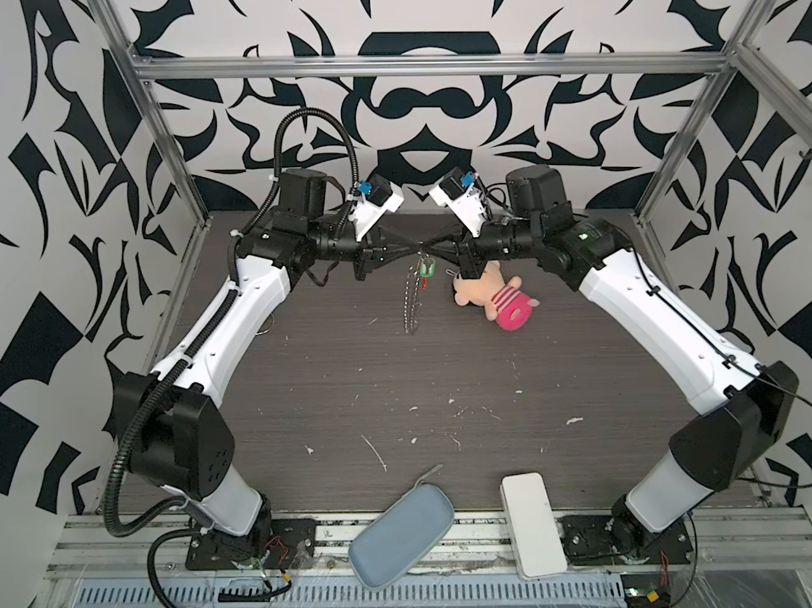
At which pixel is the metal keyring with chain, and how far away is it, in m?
(412, 282), 0.791 m
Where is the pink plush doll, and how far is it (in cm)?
(504, 304), 98.7 cm
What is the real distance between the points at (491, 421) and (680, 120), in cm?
81.5
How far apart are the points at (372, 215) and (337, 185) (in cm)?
6.3
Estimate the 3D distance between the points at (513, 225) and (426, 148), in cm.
56.0
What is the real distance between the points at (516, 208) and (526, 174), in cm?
4.7
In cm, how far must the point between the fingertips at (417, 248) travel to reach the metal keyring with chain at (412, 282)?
8.1
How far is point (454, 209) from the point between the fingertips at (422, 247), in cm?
10.8
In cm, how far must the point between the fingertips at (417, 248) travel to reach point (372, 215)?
10.9
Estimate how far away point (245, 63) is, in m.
0.959
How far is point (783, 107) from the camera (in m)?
0.799
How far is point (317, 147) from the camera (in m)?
1.137
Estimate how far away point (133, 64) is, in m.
0.938
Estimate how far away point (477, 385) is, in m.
0.938
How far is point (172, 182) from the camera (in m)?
1.162
